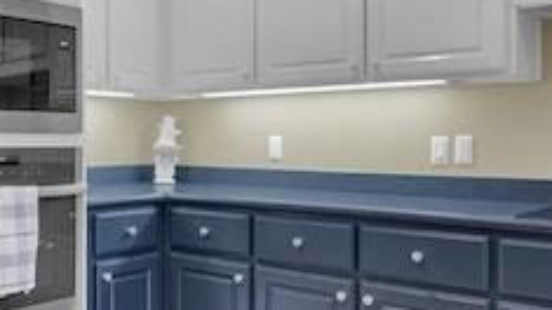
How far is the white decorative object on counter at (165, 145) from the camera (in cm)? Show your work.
Endpoints: (167, 115), (167, 185)
Physical size: about 36.3 cm
Size in pixels = 185 - 115 = 70 px
Focal length: about 740 px
Depth = focal length * physical size / size in pixels = 740 * 36.3 / 70 = 383.7 cm
